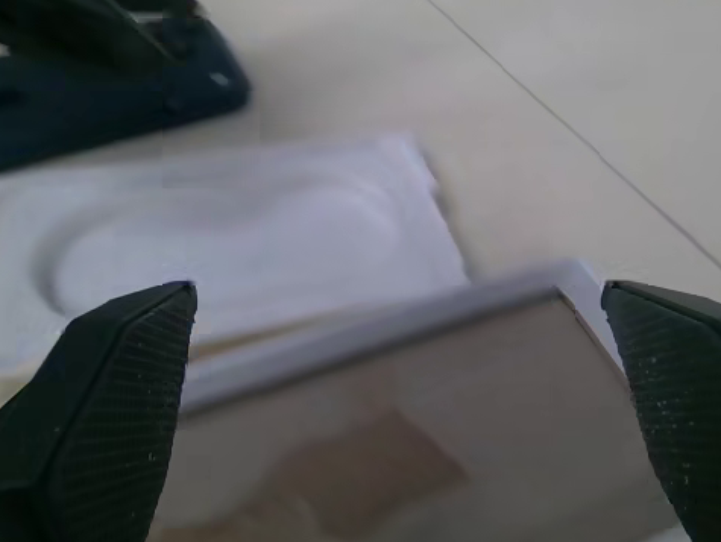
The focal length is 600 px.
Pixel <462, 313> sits 21.2 cm from the camera.
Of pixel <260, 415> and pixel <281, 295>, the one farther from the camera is pixel <281, 295>.
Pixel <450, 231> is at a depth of 23.9 cm.
